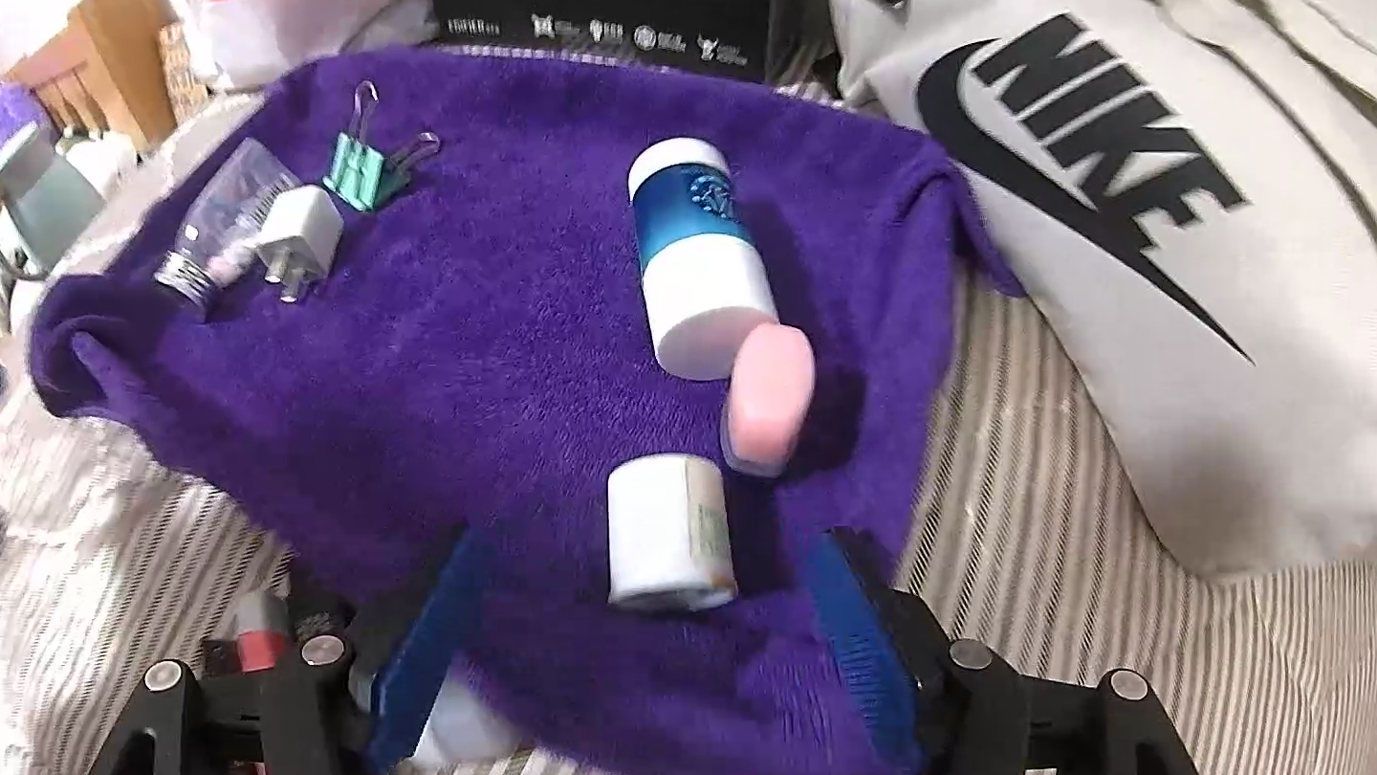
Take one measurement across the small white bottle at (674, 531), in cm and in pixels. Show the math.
True size ≈ 2.7 cm
Edges: (609, 533), (729, 531)
Apparent size = √((729 - 609)² + (533 - 531)²) = 120 px
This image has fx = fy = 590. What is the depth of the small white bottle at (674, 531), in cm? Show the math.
Depth = focal length × true size / apparent size = 590 × 2.7 / 120 = 13.3 cm
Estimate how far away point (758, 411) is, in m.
0.134
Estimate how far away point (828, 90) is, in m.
0.272
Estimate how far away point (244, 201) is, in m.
0.208
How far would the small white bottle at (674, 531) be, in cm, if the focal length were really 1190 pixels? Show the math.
Depth = focal length × true size / apparent size = 1190 × 2.7 / 120 = 26.8 cm
